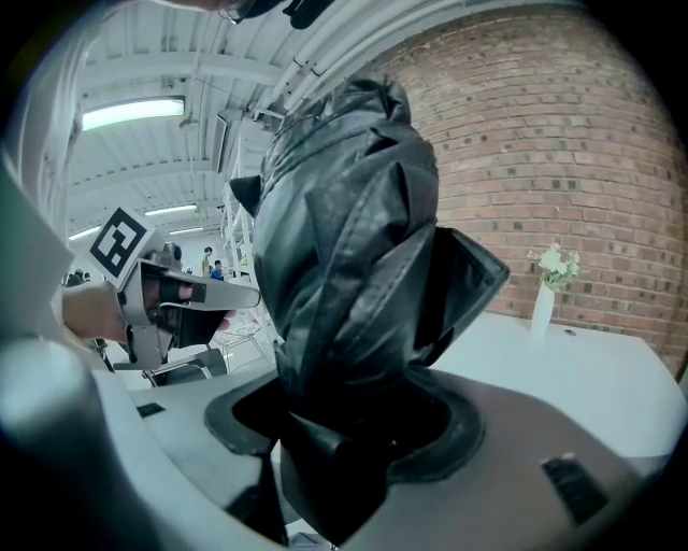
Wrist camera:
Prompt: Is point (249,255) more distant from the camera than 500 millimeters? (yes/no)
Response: yes

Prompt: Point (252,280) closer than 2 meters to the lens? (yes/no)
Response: yes

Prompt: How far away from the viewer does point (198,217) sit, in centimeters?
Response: 331.6

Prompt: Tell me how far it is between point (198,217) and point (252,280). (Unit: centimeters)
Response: 427.6

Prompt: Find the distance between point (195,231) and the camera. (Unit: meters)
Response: 3.372

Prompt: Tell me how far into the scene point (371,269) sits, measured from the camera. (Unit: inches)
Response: 2.5

